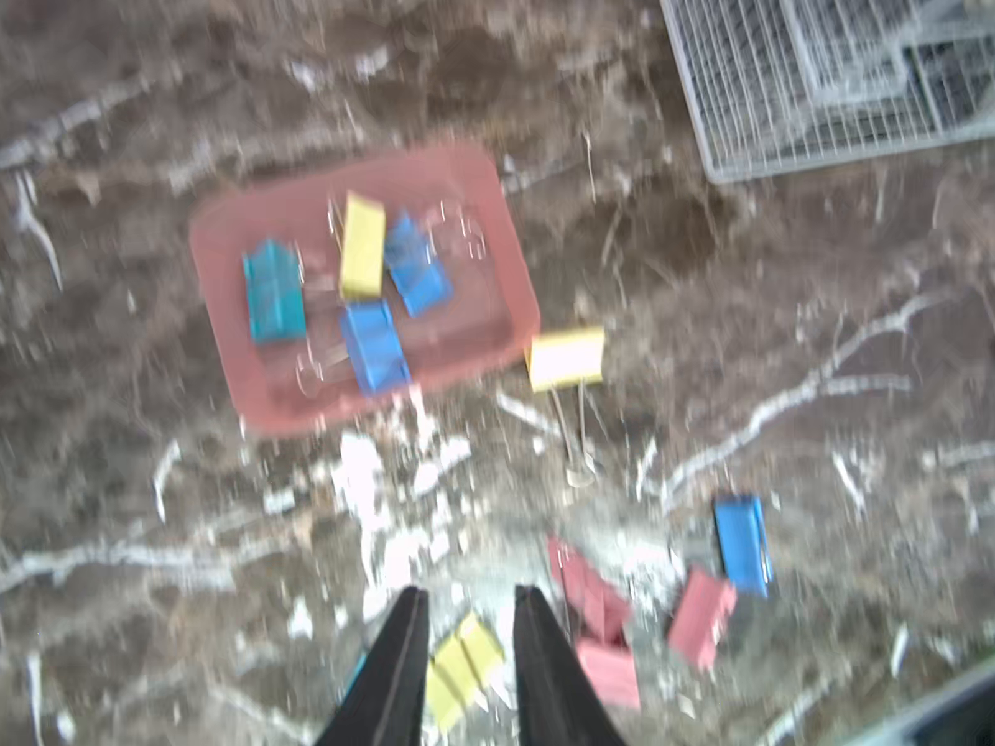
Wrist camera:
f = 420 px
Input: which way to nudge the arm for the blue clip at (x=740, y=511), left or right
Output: right
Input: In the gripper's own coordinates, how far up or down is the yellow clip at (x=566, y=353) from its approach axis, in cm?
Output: down: 2.7
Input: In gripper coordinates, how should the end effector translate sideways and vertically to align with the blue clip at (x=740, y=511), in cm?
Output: right: 18.4 and down: 12.1
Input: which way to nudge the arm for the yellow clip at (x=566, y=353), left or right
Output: right
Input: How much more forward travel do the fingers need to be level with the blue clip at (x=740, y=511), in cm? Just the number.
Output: 15.2
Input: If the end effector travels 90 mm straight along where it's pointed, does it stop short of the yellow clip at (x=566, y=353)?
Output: Yes
